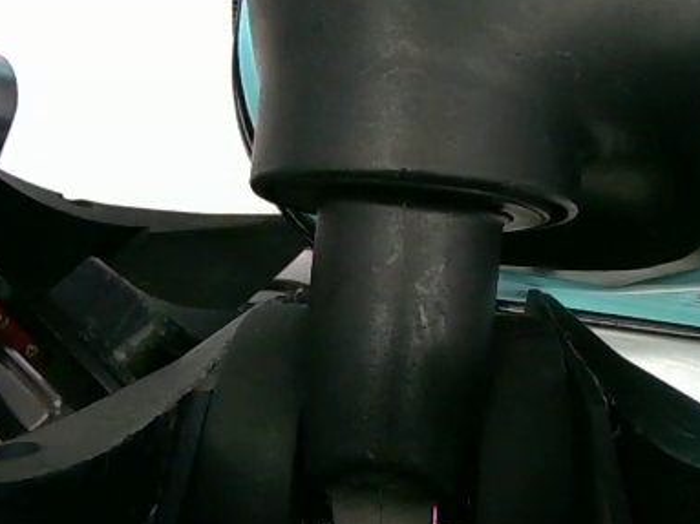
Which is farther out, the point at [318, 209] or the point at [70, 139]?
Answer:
The point at [70, 139]
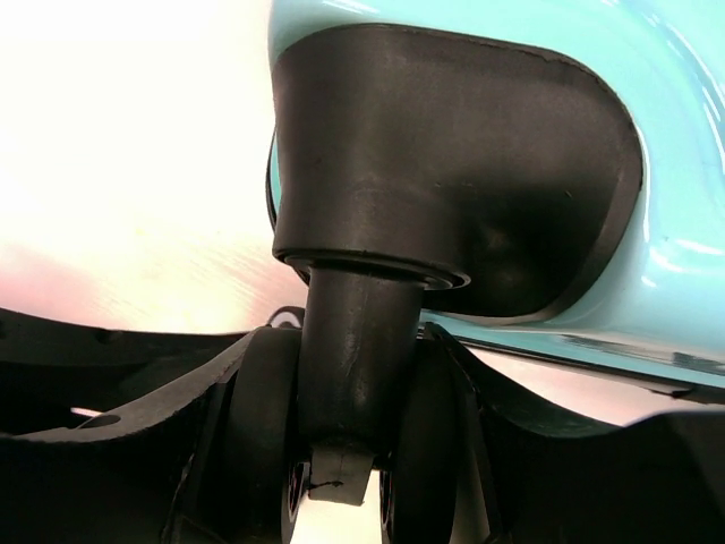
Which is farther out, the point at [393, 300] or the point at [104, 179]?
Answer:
The point at [104, 179]
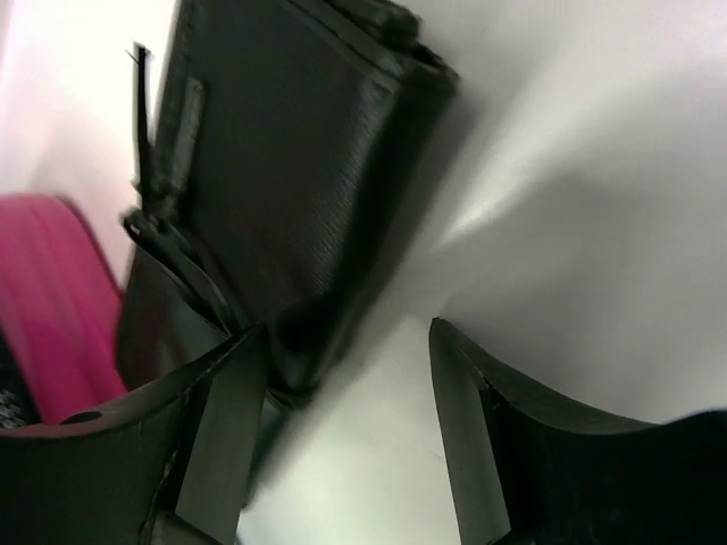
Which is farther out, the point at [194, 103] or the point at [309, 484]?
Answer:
The point at [309, 484]
